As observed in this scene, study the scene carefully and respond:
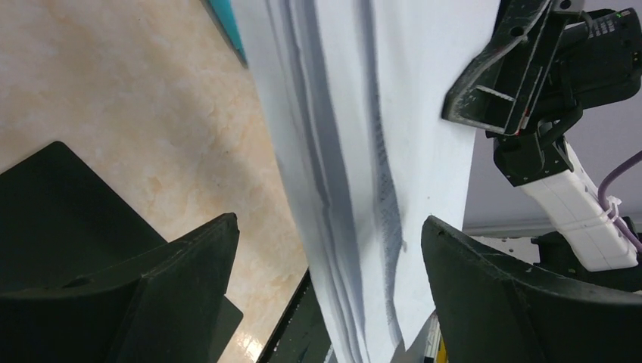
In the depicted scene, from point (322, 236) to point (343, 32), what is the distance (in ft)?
0.261

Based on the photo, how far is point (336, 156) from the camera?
4.70 inches

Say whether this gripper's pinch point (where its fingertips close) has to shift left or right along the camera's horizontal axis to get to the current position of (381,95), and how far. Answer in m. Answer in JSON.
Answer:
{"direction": "right", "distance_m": 0.022}

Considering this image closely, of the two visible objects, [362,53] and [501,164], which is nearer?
[362,53]

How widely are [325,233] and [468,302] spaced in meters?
0.061

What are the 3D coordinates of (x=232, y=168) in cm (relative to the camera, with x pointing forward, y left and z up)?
(48.1, 13.8, 1.9)

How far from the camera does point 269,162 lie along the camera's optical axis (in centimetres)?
54.4

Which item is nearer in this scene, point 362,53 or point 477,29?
point 362,53

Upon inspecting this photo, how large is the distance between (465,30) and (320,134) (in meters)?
0.120

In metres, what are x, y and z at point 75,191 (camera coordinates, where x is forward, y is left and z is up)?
(0.322, 0.250, -0.010)

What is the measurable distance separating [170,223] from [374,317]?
30.1 cm

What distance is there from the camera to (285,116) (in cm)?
10.8

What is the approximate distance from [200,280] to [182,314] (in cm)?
1.5

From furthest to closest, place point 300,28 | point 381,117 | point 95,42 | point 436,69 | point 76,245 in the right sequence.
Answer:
point 95,42 > point 76,245 > point 436,69 > point 381,117 > point 300,28

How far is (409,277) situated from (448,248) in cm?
11.1

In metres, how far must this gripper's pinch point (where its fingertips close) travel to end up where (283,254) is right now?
0.406

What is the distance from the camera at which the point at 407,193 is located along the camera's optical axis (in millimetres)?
177

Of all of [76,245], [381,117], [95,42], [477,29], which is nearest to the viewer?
[381,117]

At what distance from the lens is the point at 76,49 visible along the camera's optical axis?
342 mm

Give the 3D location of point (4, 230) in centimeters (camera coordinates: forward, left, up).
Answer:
(27.9, 27.7, -4.2)

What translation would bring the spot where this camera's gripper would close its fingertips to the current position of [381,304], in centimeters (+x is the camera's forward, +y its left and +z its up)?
(4.2, -3.2, -5.3)

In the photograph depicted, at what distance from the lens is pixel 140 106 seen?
1.266ft

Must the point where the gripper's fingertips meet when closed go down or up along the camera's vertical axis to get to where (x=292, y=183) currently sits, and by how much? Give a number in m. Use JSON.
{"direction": "up", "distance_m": 0.019}

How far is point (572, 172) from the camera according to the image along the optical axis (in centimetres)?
33.9

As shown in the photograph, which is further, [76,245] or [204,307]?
[76,245]

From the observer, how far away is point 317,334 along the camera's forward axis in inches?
22.28

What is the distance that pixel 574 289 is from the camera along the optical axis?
69mm
